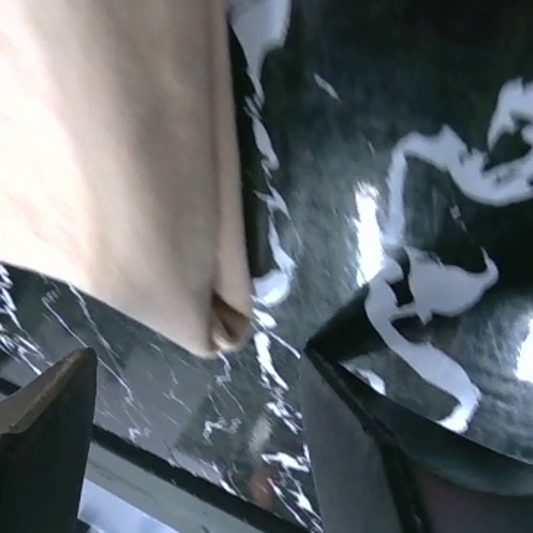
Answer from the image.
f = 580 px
The distance separating the tan cloth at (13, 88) from the fingertips is 3.1 inches.
